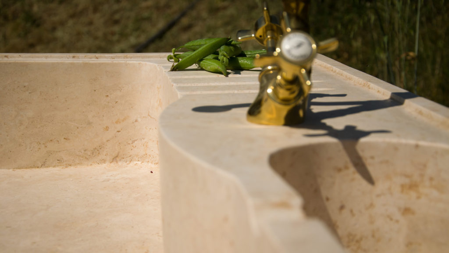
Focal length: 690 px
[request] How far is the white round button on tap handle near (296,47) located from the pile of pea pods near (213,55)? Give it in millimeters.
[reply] 309
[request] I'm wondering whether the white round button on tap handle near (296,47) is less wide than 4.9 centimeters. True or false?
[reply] true
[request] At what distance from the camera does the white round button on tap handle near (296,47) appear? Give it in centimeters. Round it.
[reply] 59
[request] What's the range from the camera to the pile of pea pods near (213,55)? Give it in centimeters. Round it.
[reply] 89
